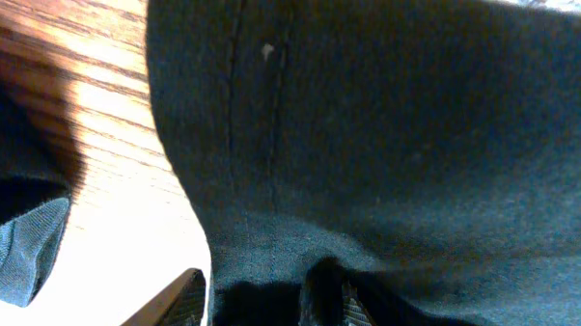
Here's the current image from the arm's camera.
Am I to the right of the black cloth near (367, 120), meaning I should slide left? nope
